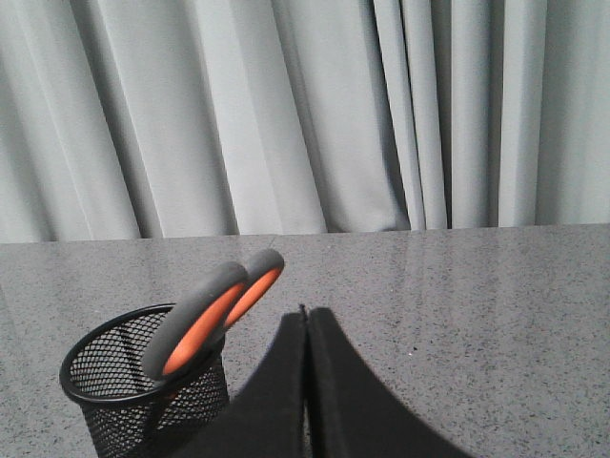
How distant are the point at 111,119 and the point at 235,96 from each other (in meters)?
0.20

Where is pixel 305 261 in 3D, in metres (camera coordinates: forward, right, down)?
(0.566, -0.004, 0.052)

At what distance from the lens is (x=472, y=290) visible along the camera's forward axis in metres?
0.46

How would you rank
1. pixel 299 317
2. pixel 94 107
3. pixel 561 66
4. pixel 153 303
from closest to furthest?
pixel 299 317 → pixel 153 303 → pixel 561 66 → pixel 94 107

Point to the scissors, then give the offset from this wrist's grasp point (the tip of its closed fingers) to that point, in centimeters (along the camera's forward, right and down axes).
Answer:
(205, 316), offset (6.9, -4.2, 0.7)

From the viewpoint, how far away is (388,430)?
0.07 metres

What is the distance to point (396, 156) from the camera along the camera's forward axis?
638 millimetres

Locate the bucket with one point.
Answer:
(115, 391)

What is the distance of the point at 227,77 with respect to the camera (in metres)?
0.60

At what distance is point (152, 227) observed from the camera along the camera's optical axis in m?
0.73

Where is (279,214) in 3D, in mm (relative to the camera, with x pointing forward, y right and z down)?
(660, -41, -7)

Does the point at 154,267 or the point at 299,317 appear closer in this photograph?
the point at 299,317

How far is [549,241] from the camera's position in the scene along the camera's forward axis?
1.784 ft

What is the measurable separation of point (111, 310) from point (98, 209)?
0.820 feet

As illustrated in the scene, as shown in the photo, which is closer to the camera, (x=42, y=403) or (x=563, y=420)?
(x=563, y=420)

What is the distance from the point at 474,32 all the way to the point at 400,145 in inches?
6.08

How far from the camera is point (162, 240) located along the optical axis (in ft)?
2.27

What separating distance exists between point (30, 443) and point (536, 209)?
60.6cm

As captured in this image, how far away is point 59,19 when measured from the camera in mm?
613
